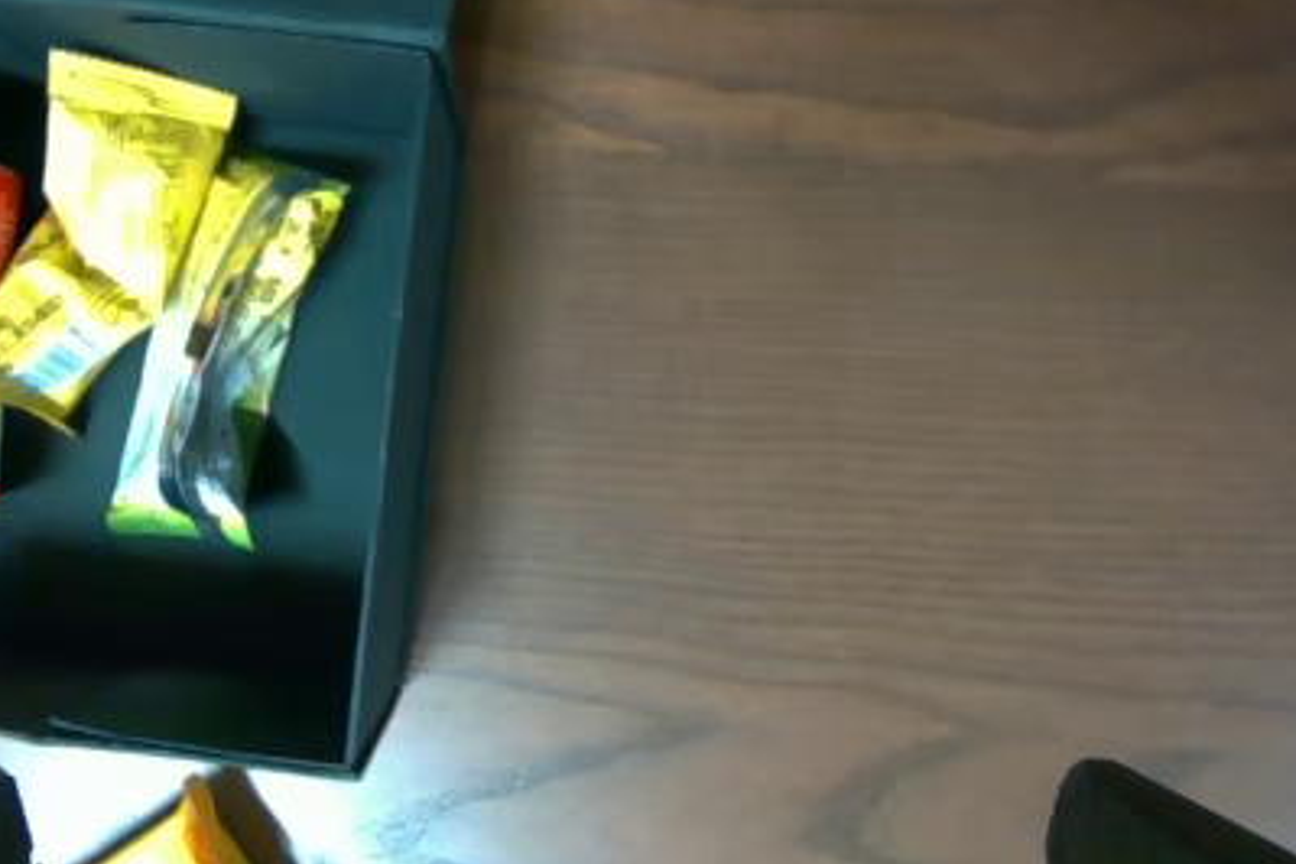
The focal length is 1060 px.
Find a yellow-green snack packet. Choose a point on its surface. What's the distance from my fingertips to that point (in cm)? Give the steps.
Where the fingertips would meet: at (520, 847), depth ≈ 9.5 cm
Yellow-green snack packet: at (138, 125), depth ≈ 28.7 cm
Ahead = object depth - fingertip depth = 28.7 - 9.5 = 19.2 cm
Right of the fingertips ≈ -10.5 cm
Down from the fingertips ≈ -12.6 cm
Straight-line distance = √(ahead² + right² + down²) = √(19.2² + (-10.5)² + (-12.6)²) = 25.3 cm
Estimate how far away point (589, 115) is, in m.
0.329
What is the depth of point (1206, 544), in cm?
33.2
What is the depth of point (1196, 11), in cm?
32.4
